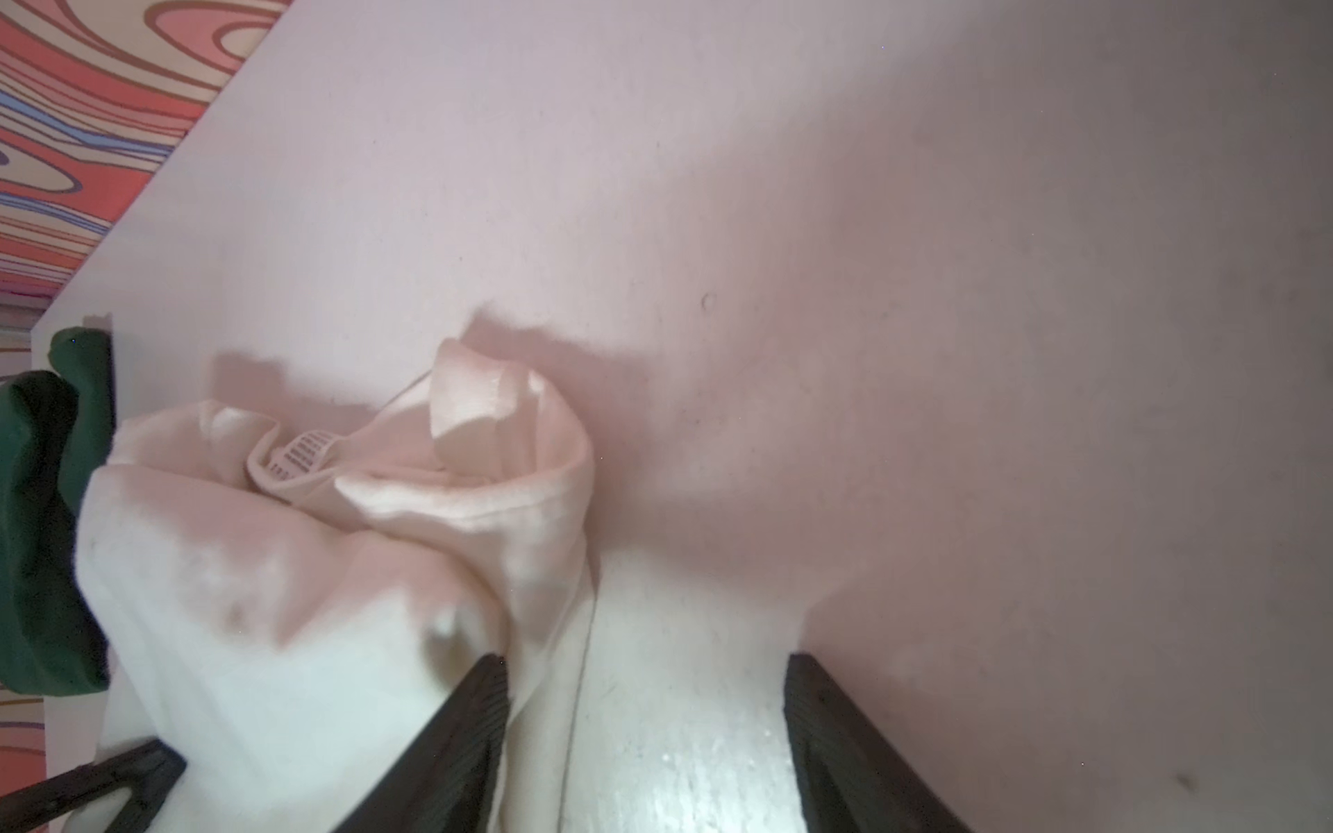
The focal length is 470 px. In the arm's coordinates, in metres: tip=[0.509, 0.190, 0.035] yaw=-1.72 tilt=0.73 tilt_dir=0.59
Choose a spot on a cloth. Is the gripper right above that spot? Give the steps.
Cloth: pixel (229, 516)
Where the gripper would land: (678, 644)
Error right in the picture ≈ -0.136 m
Error up in the picture ≈ 0.024 m
Picture right, in the arm's axes = (cos(yaw), sin(yaw)) = (cos(-1.72), sin(-1.72)) = (-0.149, -0.989)
Picture up, in the arm's axes = (-sin(yaw), cos(yaw)) = (0.989, -0.149)
Move = error right × picture right + error up × picture up = -0.136 × (-0.149, -0.989) + 0.024 × (0.989, -0.149) = (0.044, 0.131) m
Target = tip + move = (0.509, 0.190) + (0.044, 0.131) = (0.553, 0.321) m
Distance to move = √(0.044² + 0.131²) = 0.138 m
Lined up (within 0.02 m)? 0.138 ≥ 0.02, so no
